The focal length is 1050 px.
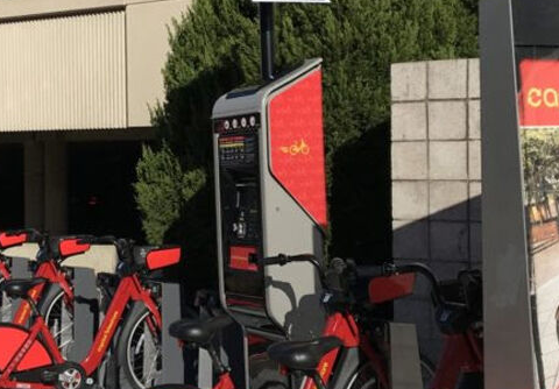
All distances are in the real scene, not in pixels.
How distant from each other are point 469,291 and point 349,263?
0.76 metres

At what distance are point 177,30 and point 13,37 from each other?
15.8ft

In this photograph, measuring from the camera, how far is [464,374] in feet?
13.5

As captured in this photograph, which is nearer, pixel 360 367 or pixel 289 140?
pixel 360 367

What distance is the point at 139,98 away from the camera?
11.4 m

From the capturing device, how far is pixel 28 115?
12.6m

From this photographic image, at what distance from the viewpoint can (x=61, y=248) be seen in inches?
286

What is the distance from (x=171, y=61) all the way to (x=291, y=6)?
1199 mm

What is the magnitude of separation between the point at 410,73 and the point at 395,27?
4.64 ft

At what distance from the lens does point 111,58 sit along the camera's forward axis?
1167 cm

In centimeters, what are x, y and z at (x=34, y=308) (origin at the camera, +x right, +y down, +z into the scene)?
(-152, 70, 644)

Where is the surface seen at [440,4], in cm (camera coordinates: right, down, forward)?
(114, -135, 767)

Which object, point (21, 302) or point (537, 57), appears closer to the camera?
point (537, 57)

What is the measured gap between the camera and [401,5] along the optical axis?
7.62 m

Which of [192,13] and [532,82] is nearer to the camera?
[532,82]

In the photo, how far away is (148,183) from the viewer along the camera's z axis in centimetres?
856

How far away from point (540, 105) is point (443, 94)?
2.58m

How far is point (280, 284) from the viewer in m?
6.41

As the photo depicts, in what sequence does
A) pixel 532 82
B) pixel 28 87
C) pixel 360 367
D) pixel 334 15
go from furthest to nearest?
pixel 28 87
pixel 334 15
pixel 360 367
pixel 532 82

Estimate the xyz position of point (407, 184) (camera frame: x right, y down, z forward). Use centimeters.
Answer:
(74, -6, 625)

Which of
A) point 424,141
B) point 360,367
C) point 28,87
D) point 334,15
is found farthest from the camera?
point 28,87

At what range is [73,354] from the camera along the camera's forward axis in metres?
7.24

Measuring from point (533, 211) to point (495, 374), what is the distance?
58cm
